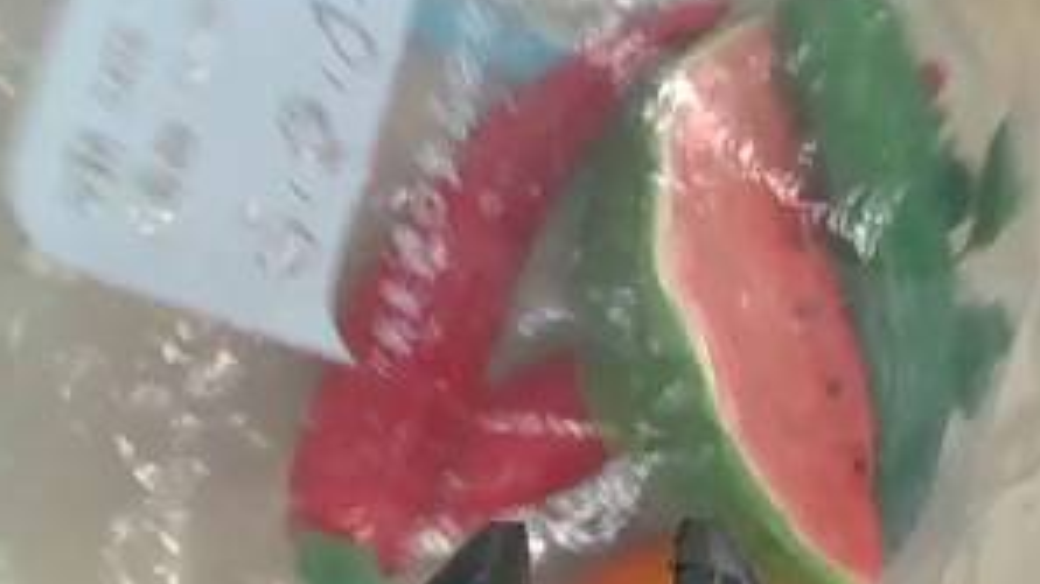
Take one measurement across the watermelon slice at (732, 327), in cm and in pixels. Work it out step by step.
Real span ≈ 5.6 cm
Opposite edges: (585, 368), (841, 298)
Span in pixels = √((841 - 585)² + (368 - 298)²) = 265 px
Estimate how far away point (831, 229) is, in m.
0.29
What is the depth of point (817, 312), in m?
0.28
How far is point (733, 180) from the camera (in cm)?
27.9
